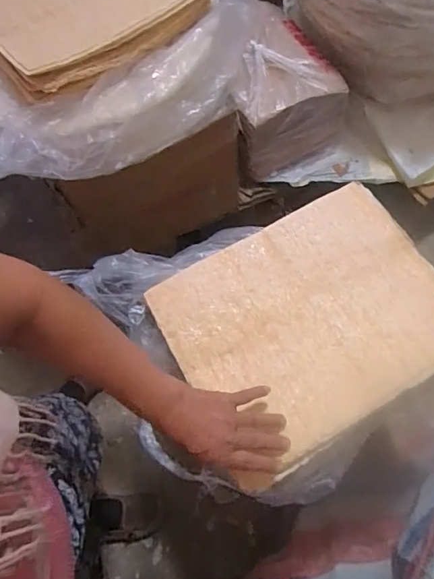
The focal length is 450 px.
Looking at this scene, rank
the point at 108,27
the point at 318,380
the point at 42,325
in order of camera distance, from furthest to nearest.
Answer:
the point at 108,27, the point at 318,380, the point at 42,325

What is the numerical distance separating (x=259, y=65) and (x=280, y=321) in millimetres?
797

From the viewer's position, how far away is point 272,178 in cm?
125.8

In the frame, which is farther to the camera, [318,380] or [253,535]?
[253,535]

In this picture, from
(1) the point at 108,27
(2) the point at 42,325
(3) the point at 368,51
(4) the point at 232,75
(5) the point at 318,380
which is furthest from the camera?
(3) the point at 368,51

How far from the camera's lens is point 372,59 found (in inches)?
44.34

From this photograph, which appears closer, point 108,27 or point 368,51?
point 108,27

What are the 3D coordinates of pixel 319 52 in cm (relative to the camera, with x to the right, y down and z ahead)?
(29.6, -68.2, 121.5)

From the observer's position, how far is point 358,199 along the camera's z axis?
70.3cm

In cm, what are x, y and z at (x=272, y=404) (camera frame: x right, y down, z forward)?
(7.0, 13.8, 60.4)

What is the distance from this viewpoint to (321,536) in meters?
1.008

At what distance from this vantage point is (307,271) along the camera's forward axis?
667 mm

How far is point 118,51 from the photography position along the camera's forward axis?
726 mm

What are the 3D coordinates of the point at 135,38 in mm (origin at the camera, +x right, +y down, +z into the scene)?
(-141, -439, 729)

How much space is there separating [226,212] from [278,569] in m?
0.824

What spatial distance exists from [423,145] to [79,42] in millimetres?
982

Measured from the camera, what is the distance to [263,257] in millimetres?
679

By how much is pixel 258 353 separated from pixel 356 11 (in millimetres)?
933

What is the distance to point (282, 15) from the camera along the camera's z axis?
1195 mm

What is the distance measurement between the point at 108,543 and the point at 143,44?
115.2cm

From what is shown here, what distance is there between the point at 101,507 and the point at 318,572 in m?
0.535

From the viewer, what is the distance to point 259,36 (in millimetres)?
1098
